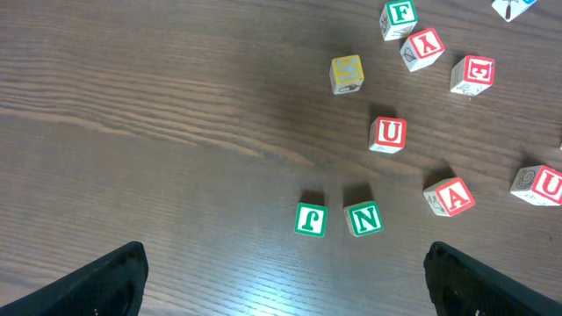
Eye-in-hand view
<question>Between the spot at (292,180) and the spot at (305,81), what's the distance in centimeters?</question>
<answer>12.0</answer>
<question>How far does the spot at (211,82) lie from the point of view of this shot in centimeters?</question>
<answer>35.2</answer>
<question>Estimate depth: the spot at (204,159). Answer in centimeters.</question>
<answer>33.6</answer>
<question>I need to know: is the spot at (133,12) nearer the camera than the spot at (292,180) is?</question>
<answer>No.</answer>
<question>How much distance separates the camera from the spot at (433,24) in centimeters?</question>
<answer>34.5</answer>
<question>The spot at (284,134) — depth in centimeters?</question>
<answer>33.4</answer>
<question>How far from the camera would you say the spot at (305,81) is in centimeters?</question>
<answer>34.4</answer>
